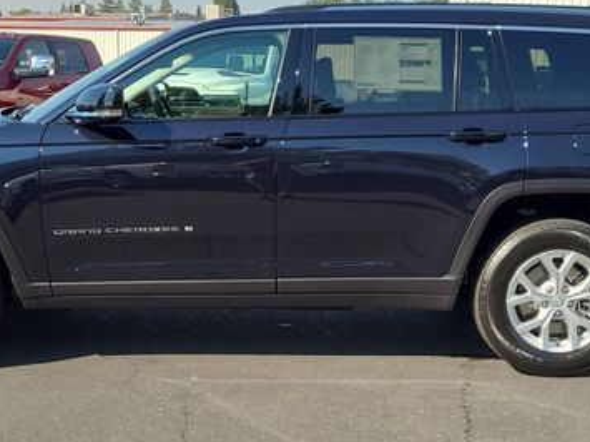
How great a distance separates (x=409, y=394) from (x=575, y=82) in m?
1.80

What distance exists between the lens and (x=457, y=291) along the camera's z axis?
4.67 metres

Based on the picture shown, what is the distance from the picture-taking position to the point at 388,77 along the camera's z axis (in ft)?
15.0

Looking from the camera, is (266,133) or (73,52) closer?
(266,133)

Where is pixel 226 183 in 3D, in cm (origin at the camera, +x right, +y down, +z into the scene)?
(-34, -19, 445)

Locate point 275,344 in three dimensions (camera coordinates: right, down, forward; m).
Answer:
(-0.12, 0.71, 5.18)

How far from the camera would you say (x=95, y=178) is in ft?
14.6

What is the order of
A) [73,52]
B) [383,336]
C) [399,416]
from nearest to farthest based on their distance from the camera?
[399,416], [383,336], [73,52]

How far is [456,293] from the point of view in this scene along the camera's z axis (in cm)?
465

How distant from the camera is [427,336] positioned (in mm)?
5382

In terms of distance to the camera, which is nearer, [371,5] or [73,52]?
[371,5]

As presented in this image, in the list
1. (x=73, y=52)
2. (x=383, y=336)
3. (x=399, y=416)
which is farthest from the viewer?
(x=73, y=52)

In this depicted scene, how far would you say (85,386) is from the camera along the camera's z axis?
4.47 metres

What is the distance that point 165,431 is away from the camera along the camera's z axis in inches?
156

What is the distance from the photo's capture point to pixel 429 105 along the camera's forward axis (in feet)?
14.9

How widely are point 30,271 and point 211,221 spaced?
3.17 feet

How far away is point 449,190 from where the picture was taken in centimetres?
448

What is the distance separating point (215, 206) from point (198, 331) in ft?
3.91

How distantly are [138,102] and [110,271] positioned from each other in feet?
2.88

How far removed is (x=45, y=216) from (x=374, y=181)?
1.66 meters

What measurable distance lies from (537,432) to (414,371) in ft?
2.95

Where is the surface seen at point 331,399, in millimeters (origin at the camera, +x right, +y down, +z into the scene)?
(176, 863, 4341)
